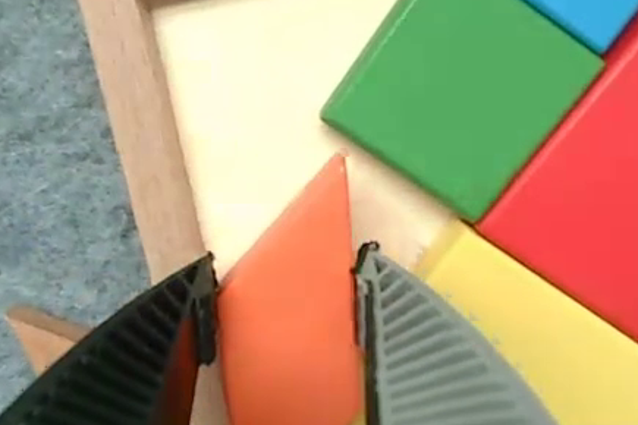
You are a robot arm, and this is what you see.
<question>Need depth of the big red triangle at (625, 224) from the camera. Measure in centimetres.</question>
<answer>12.0</answer>
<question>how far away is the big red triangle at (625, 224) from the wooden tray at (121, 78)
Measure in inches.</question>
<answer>3.7</answer>
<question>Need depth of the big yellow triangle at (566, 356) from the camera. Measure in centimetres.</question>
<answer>12.8</answer>
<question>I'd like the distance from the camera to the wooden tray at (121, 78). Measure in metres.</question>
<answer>0.119</answer>
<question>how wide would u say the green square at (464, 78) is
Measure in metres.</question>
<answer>0.035</answer>
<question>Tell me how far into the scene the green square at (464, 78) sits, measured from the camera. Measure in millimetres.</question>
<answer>115</answer>
